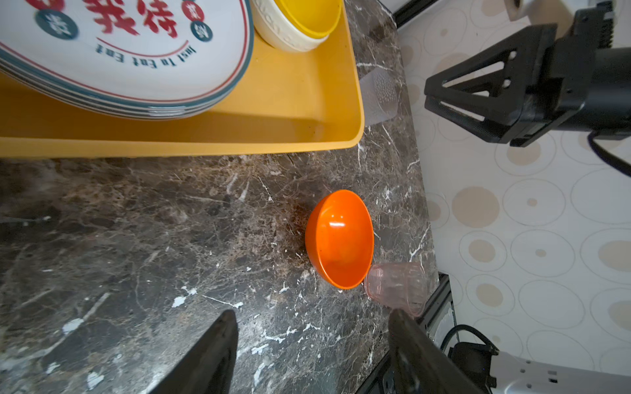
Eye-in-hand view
* **fingertip-to-white bowl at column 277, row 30 lateral offset:** left 35mm
* **the yellow-orange plastic bin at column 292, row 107 lateral offset relative to the gripper:** left 24mm
* **Wrist-cam up/down from the gripper's centerline toward the yellow-orange plastic bin:** up
